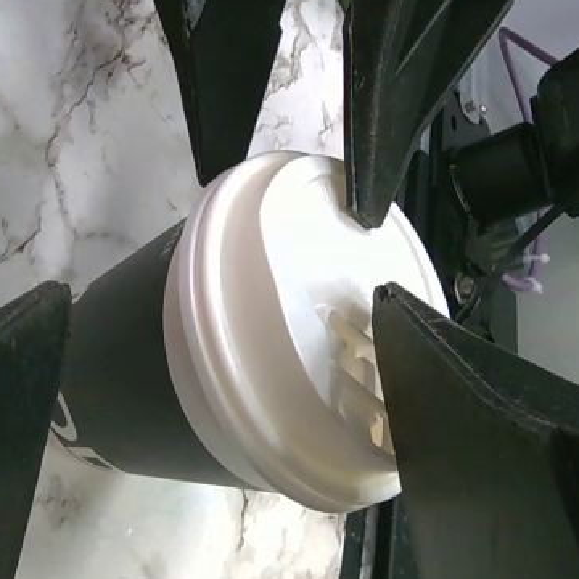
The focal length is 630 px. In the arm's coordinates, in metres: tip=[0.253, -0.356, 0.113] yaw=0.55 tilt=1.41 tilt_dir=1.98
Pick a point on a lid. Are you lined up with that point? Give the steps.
Lid: pixel (279, 269)
Where the gripper would land if lowered straight down: (218, 301)
Gap right in the image ≈ -0.003 m
Gap up in the image ≈ -0.001 m
Image right, in the arm's axes = (cos(yaw), sin(yaw)) = (cos(0.55), sin(0.55)) = (0.853, 0.523)
Image up, in the arm's axes = (-sin(yaw), cos(yaw)) = (-0.523, 0.853)
Move = gap right × image right + gap up × image up = -0.003 × (0.853, 0.523) + (-0.001) × (-0.523, 0.853) = (-0.002, -0.002) m
Goal = tip + move = (0.253, -0.356) + (-0.002, -0.002) = (0.251, -0.358) m
Distance to move = √((-0.002)² + (-0.002)²) = 0.003 m
Lined up (within 0.02 m)? 0.003 < 0.02, so yes
